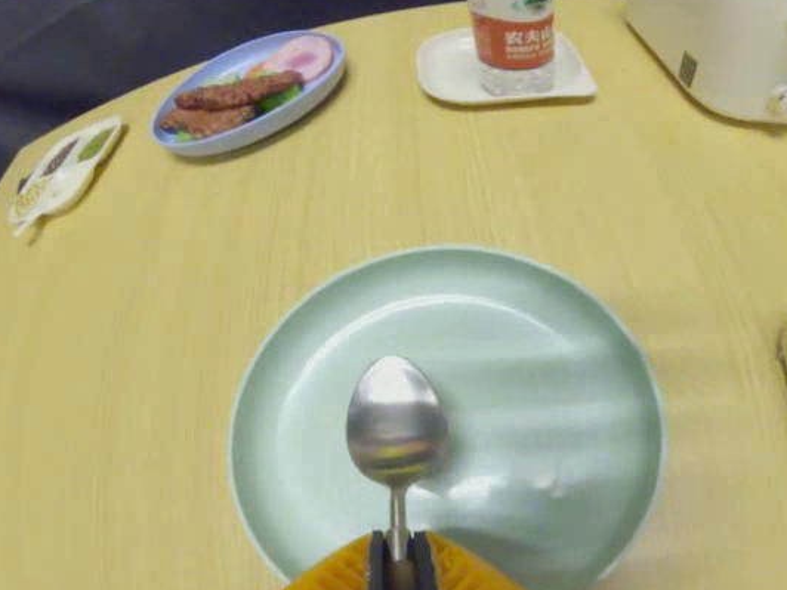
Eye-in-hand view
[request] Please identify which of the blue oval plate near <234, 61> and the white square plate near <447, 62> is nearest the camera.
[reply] The white square plate
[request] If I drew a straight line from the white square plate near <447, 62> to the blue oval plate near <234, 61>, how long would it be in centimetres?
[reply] 24.7 cm
